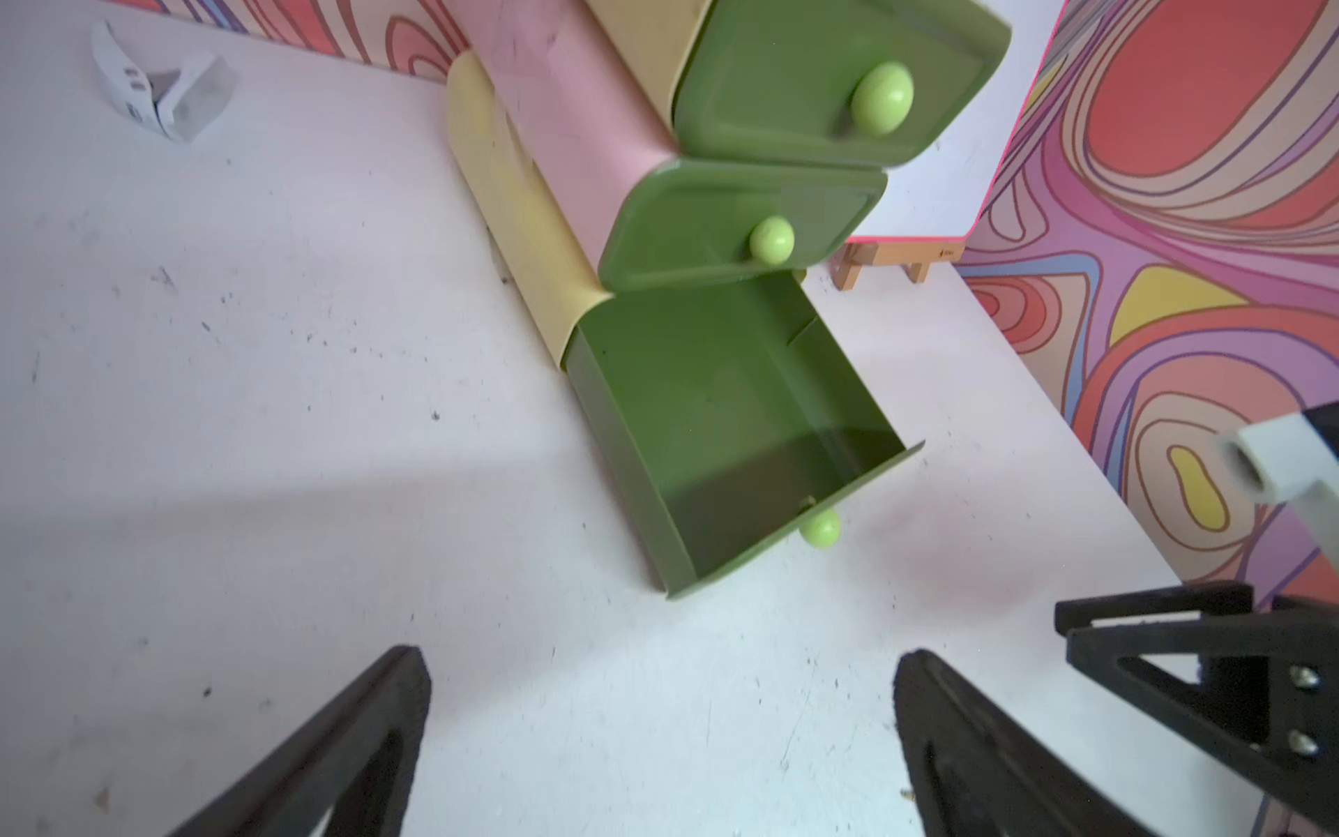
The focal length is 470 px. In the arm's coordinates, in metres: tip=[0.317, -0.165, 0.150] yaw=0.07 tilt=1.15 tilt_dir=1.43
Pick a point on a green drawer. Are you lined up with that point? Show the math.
Green drawer: at (732, 411)
Where the gripper would land, going straight down: (534, 728)
Error right in the image ≈ 0.108 m
Error up in the image ≈ 0.184 m
Image right, in the arm's axes = (cos(yaw), sin(yaw)) = (cos(0.07), sin(0.07)) = (0.998, 0.070)
Image up, in the arm's axes = (-sin(yaw), cos(yaw)) = (-0.070, 0.998)
Move = error right * image right + error up * image up = 0.108 * (0.998, 0.070) + 0.184 * (-0.070, 0.998) = (0.095, 0.191) m
New position = tip + move = (0.317, -0.165) + (0.095, 0.191) = (0.412, 0.026) m
Length of the move = sqrt(0.095^2 + 0.191^2) = 0.213 m
Lined up (within 0.02 m)? 0.213 >= 0.02, so no
